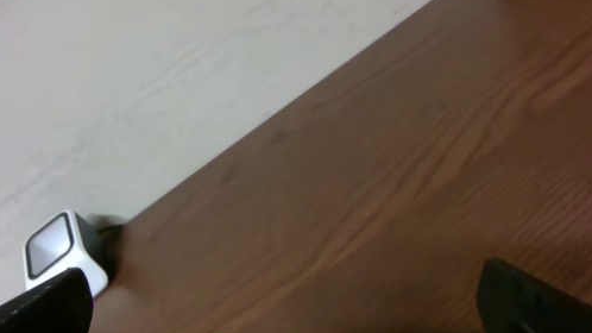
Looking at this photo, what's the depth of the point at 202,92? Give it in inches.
22.8 in

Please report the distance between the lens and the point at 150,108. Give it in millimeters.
565 mm

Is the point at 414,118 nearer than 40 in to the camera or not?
yes

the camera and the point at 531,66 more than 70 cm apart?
no

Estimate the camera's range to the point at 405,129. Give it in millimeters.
409 mm

